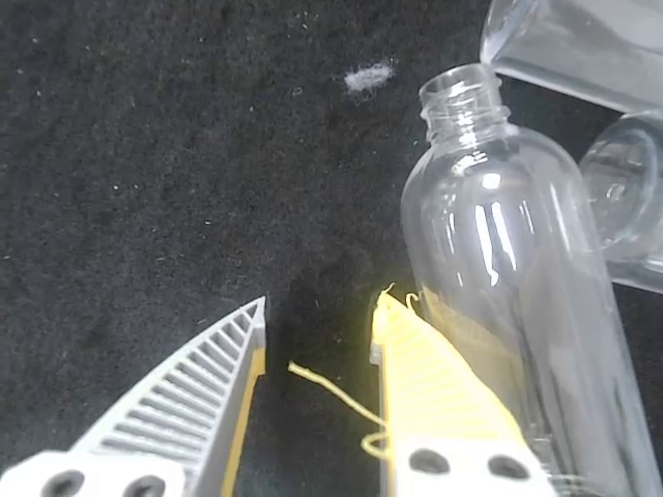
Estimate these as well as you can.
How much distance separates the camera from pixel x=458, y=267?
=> 12.4 cm
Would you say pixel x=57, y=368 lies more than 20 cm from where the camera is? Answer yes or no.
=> no
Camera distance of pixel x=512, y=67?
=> 14.4 cm
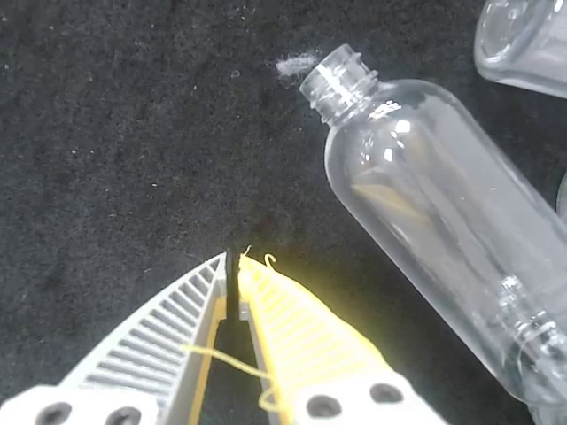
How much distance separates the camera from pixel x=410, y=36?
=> 14.9 cm
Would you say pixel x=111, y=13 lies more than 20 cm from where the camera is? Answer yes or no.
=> no
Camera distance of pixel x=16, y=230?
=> 15.4 cm
